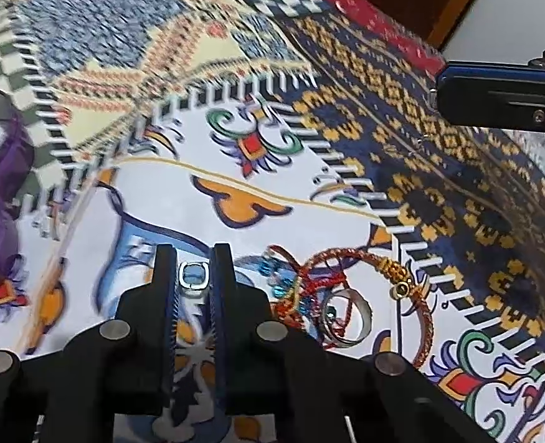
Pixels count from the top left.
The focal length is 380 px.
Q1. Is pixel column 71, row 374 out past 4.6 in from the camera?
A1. no

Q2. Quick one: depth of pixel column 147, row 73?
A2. Around 19.6 cm.

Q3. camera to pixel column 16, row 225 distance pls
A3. The camera is 15.3 cm from pixel column 16, row 225.

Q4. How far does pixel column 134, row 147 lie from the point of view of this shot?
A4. Estimated at 16.5 cm.

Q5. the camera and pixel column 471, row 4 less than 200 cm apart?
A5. yes

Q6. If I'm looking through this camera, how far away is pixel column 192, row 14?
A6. Close to 21.5 cm.

